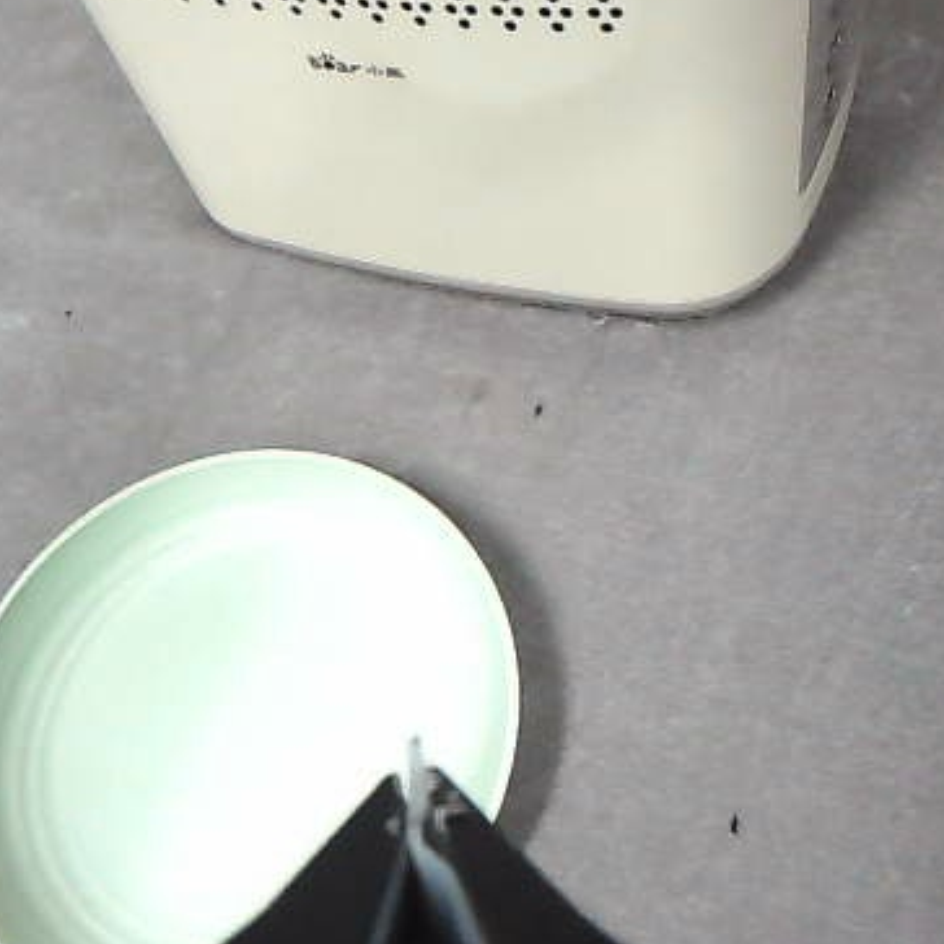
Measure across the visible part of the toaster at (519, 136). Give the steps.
Physical size ≈ 23.8 cm
Opposite edges: (164, 136), (841, 136)
Size in the image = 841 - 164 = 677 px
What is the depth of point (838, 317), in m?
0.42
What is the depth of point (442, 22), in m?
0.32
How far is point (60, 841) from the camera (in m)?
0.40
